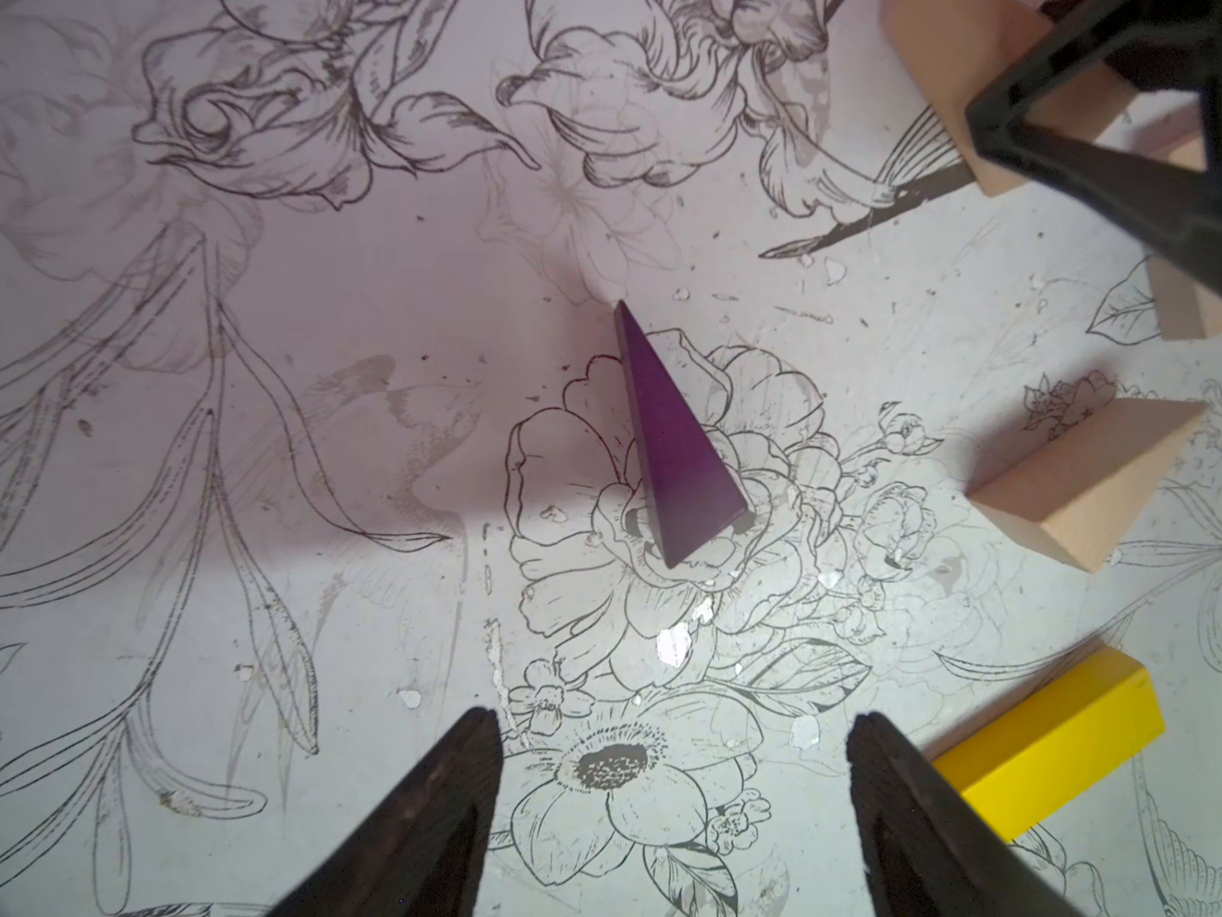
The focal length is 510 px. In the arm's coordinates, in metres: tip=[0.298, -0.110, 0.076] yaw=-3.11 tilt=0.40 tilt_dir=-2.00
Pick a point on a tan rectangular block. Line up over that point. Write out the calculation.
Tan rectangular block: pixel (1067, 501)
Spot straight below the gripper: (640, 597)
Offset right in the image: about 0.123 m
Offset up in the image: about 0.029 m
Image right, in the arm's axes = (cos(yaw), sin(yaw)) = (cos(-3.11), sin(-3.11)) = (-1.000, -0.032)
Image up, in the arm's axes = (-sin(yaw), cos(yaw)) = (0.032, -1.000)
Move = offset right * image right + offset up * image up = 0.123 * (-1.000, -0.032) + 0.029 * (0.032, -1.000) = (-0.122, -0.033) m
Goal = tip + move = (0.298, -0.110) + (-0.122, -0.033) = (0.176, -0.143) m
Distance to move = sqrt((-0.122)^2 + (-0.033)^2) = 0.126 m
Lined up to begin with (within 0.02 m)? 0.126 >= 0.02, so no
